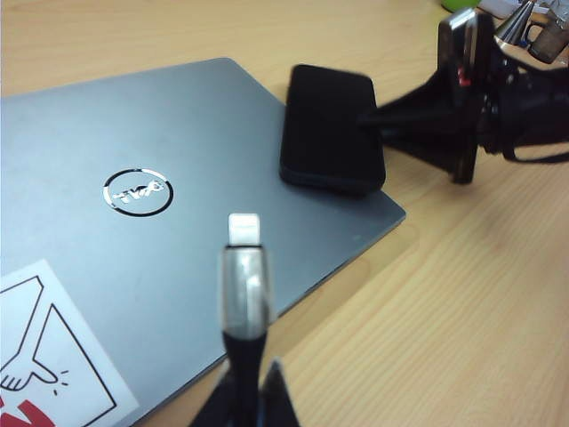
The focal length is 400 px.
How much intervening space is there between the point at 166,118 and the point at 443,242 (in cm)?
24.1

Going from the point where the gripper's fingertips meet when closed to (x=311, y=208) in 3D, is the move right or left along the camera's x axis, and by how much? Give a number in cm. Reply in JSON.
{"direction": "right", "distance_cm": 2.3}

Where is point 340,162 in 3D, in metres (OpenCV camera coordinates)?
(0.037, -0.040, 0.308)

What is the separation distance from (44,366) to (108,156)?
0.450 ft

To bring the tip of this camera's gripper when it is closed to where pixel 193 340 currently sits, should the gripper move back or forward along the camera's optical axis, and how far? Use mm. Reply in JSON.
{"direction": "forward", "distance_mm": 107}

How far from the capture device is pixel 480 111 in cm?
29.5

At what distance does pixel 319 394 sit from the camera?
0.731 feet

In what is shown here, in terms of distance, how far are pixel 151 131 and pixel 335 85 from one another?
0.596ft

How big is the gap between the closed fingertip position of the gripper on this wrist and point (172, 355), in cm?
11.4

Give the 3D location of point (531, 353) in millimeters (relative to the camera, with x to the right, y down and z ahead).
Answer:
(168, 98, 285)

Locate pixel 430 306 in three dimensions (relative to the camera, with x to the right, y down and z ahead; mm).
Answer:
(98, 65, 286)

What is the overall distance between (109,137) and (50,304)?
0.412 feet

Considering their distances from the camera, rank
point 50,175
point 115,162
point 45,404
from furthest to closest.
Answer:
1. point 115,162
2. point 50,175
3. point 45,404

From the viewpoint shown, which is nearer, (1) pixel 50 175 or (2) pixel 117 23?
(1) pixel 50 175

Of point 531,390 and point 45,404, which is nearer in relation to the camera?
point 45,404

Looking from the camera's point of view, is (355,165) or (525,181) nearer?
(355,165)

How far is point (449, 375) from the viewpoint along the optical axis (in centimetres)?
25.4

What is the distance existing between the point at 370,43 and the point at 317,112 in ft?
0.92

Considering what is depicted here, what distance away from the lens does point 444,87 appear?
1.052 ft

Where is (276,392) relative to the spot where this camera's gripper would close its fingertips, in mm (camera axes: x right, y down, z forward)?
(6, -2, -13)

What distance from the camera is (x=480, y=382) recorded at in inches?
10.14

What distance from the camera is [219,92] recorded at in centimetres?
34.6

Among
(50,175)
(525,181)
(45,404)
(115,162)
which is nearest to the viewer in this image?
(45,404)

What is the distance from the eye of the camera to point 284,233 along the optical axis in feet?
0.87

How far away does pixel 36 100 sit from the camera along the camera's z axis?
27.7 cm

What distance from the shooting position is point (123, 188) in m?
0.25

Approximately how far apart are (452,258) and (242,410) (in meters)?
0.28
